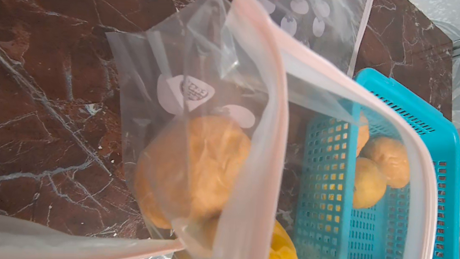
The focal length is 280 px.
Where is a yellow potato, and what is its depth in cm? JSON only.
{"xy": [368, 178], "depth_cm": 37.7}
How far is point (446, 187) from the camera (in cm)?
42.9
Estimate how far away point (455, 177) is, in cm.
42.3
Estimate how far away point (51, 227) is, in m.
0.23
